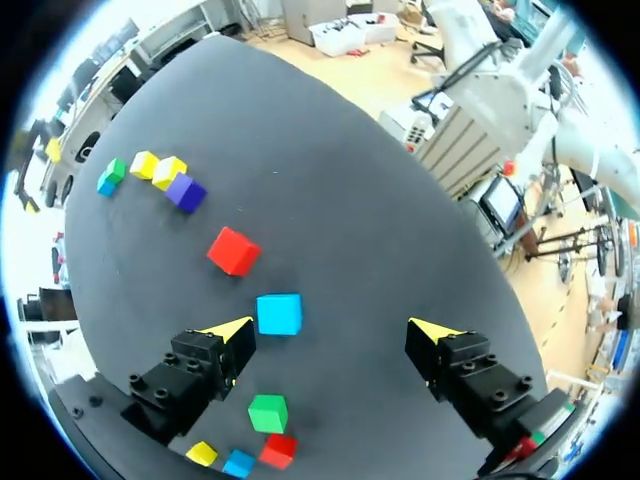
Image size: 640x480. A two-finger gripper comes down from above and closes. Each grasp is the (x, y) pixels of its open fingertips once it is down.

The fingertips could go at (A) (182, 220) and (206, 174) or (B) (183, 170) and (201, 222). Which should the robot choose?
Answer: A

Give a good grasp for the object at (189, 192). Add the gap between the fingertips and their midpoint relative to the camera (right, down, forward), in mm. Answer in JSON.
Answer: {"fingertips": [[180, 218], [199, 172]], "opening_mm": 57, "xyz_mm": [-157, -55, 193]}

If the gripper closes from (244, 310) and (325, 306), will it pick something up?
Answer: Yes

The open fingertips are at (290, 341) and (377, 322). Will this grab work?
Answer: No

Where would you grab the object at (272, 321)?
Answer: [[255, 310], [313, 311]]

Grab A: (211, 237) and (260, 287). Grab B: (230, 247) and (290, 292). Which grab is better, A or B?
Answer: A

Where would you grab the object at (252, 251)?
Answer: [[212, 234], [270, 274]]

